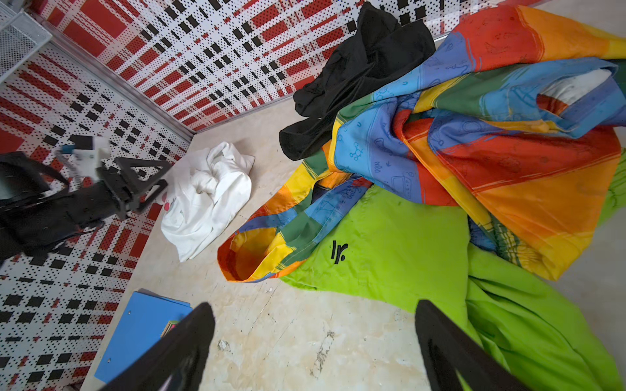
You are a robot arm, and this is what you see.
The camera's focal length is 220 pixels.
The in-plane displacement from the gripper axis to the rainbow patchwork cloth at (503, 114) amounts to 0.159 m right and 0.059 m up.
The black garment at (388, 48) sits 0.430 m from the gripper's fingertips.
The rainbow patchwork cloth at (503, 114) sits 0.212 m from the gripper's fingertips.
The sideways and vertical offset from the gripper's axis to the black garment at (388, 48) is 0.132 m right and 0.125 m up.
